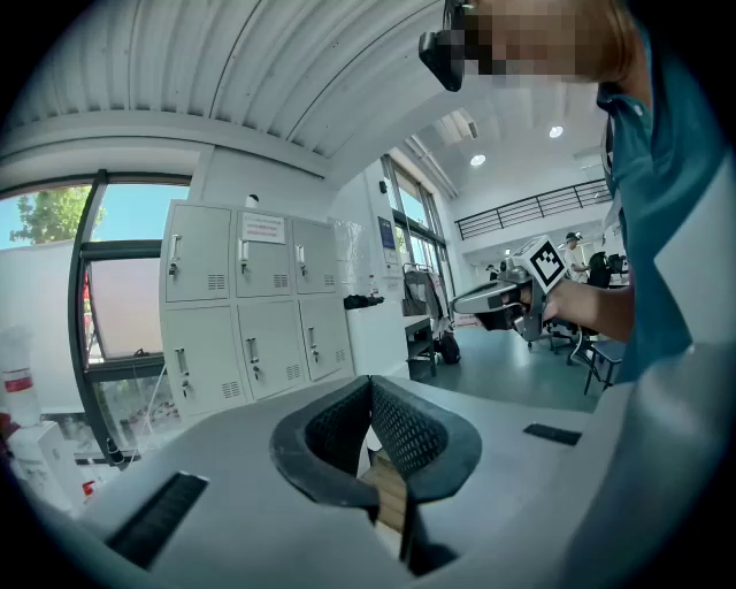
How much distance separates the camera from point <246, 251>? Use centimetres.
71.6 centimetres
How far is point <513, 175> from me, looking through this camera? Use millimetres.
4142 millimetres
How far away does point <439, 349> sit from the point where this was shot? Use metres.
2.367 metres
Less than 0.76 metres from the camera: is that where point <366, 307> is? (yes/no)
No
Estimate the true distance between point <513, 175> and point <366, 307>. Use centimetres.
699.7 centimetres
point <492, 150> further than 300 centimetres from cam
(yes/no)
Yes
